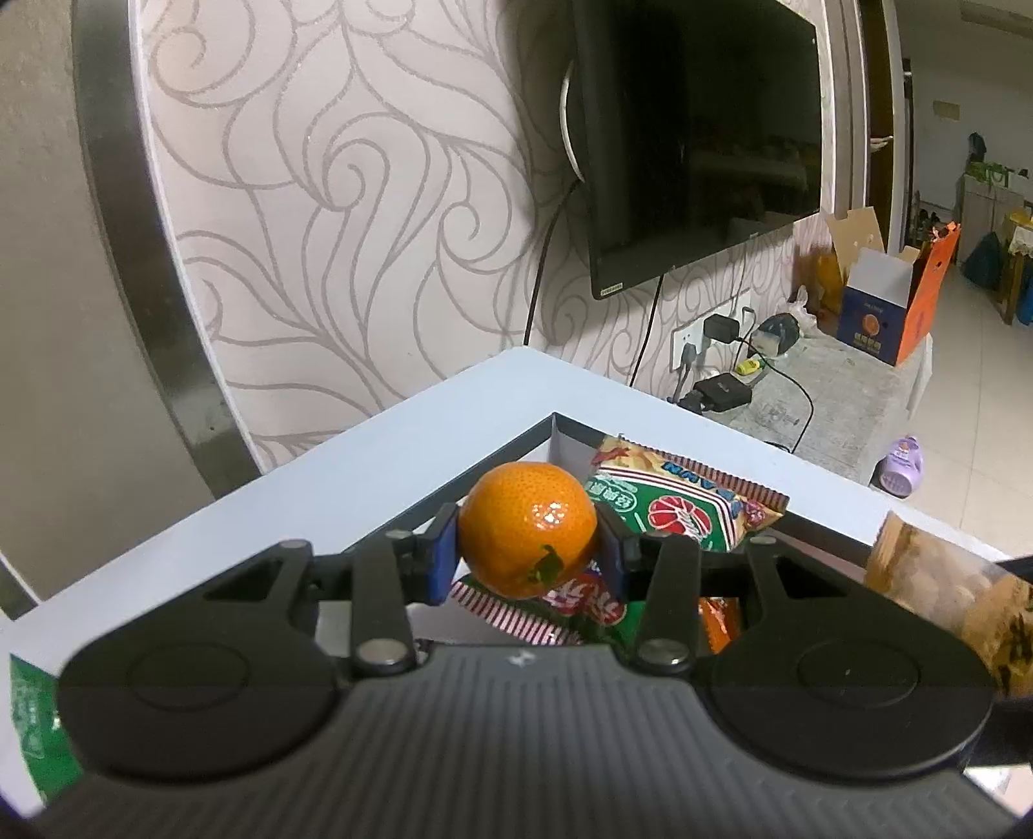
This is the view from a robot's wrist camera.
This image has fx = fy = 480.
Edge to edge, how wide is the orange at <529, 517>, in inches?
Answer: 1.5in
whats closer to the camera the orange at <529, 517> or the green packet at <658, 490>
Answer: The orange
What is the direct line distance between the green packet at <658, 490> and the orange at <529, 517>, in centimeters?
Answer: 9.7cm
